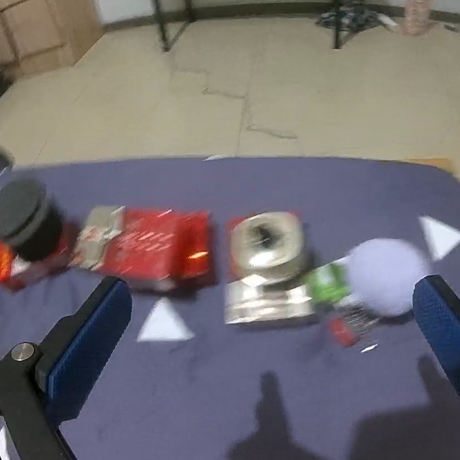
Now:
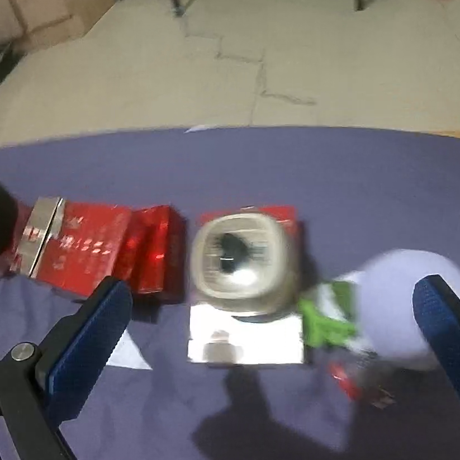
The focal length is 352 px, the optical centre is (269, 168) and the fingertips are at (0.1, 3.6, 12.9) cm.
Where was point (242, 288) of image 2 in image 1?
[274, 260]
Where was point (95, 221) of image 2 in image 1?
[150, 224]
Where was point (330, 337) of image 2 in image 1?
[330, 297]
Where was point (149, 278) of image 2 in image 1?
[193, 266]
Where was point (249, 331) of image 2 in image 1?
[271, 297]
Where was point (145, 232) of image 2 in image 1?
[187, 232]
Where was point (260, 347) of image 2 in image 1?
[280, 307]
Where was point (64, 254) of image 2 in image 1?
[124, 250]
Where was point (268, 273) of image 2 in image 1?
[292, 249]
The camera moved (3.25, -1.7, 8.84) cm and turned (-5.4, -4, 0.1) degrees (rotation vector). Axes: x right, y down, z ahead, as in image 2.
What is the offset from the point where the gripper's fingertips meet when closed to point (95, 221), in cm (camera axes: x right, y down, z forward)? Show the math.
Match in image 1: (150, 224)
Lens distortion: too large to triangulate
Estimated depth ~ 22.1 cm
Right of the camera ~ -12.0 cm
Down from the camera ~ 3.7 cm
Offset = (right, down, depth) - fingertips = (-12.0, 3.7, 22.1) - (0.1, 3.6, 12.9) = (-12.1, 0.1, 9.2) cm
Would closing now pinch that exact spot? no
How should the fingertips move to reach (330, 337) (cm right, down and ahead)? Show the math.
Match in image 1: (330, 297)
Lens distortion: noticeable, but triangulation still works here
Without the rotation = (330, 297) rotated by (5.4, 4, -0.1) degrees = (354, 262)
Shift in y = 262 - 337 = -75 px
Pixels from centre = 262 - 168 = 94 px
Depth = (focal length * move down - pixels from centre * move ahead) / shift = (352 * (-1.7) - 94 * 8.84) / (-75) = (-598.4 - 830.96) / (-75) = -1429.36 / (-75) = 19.1 cm
Right of the camera ~ 3.7 cm
Down from the camera ~ 10.1 cm
Offset = (right, down, depth) - fingertips = (3.7, 10.1, 19.1) - (0.1, 3.6, 12.9) = (3.6, 6.5, 6.2) cm
Would closing now pinch that exact spot? no
